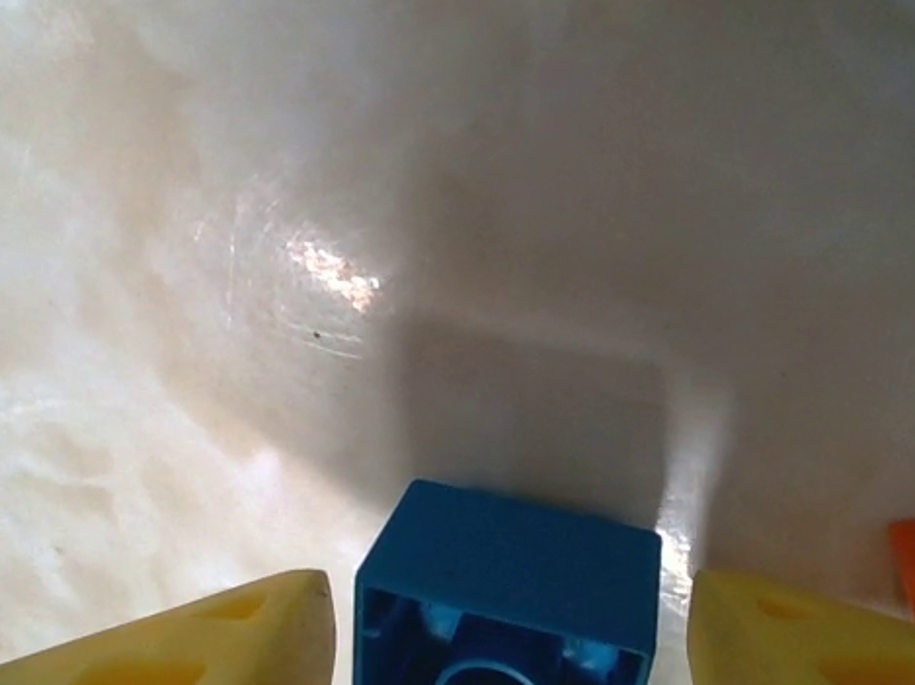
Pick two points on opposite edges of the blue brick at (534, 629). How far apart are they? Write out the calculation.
Physical size: about 3.3 cm
Endpoints: (356, 625), (655, 633)
Size in the image = sqrt((655 - 356)^2 + (633 - 625)^2) = 299 px
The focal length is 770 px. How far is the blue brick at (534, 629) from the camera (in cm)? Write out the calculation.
Distance from the camera = focal length * physical size / size in the image = 770 * 3.3 / 299 = 8.5 cm
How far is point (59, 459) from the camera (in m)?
0.116
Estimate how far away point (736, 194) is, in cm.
8.0
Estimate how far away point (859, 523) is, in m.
0.090
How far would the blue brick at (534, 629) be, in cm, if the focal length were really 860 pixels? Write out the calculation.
Distance from the camera = focal length * physical size / size in the image = 860 * 3.3 / 299 = 9.5 cm
